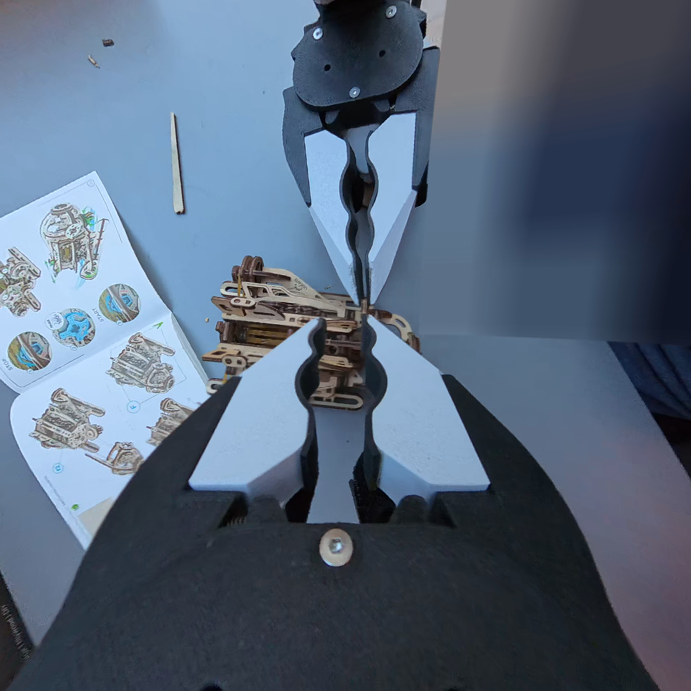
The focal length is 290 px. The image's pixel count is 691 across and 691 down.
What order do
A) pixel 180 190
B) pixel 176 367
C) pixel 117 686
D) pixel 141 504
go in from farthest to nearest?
pixel 180 190
pixel 176 367
pixel 141 504
pixel 117 686

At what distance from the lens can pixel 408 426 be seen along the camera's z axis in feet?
0.253

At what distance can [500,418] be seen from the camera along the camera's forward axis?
257 mm

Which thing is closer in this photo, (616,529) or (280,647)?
(280,647)

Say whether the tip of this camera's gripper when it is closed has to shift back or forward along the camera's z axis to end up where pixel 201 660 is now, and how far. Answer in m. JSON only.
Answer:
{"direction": "back", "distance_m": 0.114}

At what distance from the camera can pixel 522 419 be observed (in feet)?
0.844

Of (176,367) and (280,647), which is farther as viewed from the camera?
(176,367)

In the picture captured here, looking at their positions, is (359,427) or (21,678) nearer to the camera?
(21,678)

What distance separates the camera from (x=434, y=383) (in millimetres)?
91

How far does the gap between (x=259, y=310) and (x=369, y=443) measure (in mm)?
127

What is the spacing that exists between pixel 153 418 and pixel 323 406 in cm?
14.0

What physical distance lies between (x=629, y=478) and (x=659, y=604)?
0.105 m

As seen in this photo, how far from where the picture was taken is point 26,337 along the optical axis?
240 millimetres

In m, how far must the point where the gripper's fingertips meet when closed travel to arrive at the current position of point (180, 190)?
0.222

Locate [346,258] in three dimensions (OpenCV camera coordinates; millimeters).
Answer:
(1, -49, 164)

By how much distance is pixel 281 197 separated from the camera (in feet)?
0.878

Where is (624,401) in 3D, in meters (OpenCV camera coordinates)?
(0.251, 0.050, 0.261)

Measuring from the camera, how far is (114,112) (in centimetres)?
26.9

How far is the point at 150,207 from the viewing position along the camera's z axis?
26.3 cm

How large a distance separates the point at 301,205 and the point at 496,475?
267 mm

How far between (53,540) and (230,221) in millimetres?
304

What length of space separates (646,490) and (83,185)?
0.570 m

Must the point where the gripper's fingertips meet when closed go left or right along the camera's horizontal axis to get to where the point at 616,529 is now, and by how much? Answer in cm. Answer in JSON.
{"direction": "right", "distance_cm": 23.5}

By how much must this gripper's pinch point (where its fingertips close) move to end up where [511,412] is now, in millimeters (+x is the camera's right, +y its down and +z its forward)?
(148, 74, 105)

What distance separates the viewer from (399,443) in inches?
2.86

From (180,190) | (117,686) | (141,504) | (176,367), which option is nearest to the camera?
(117,686)

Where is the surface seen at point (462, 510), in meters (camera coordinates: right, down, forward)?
(0.024, 0.034, 0.059)
